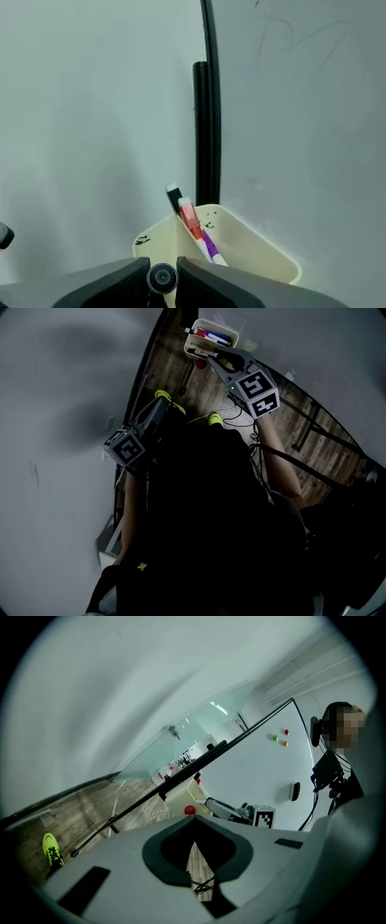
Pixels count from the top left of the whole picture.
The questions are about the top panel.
[request] How far does pixel 153,236 lie from the point of view of this shot? Give it in inches.
[reply] ~6.2 inches
[request] Range to the black whiteboard marker at 162,279? Give it in inches.
[reply] ~3.3 inches
[request] If I drew a straight line from the black whiteboard marker at 162,279 to pixel 104,150, how long would it be? Give it in inches.
[reply] ~21.3 inches
[request] Where along the depth axis is pixel 295,220, counting from the camera? Give it in inches.
[reply] ~3.9 inches
[request] Tell me whether pixel 271,248 is closer to the camera than pixel 60,139.
[reply] Yes
